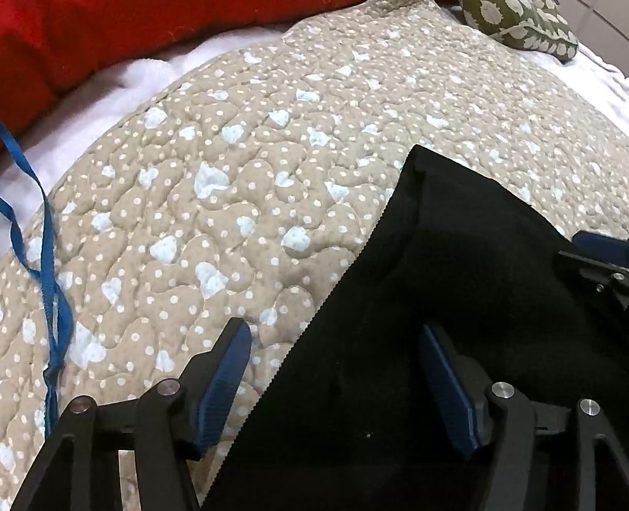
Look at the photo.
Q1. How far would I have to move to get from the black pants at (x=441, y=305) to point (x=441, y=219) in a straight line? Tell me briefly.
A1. ~1.6 in

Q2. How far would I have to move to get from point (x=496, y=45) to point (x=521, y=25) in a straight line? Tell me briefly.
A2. ~3.4 in

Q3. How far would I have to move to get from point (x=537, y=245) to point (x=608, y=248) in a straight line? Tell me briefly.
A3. ~2.8 in

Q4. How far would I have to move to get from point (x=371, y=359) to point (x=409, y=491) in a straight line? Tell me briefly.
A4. ~2.0 in

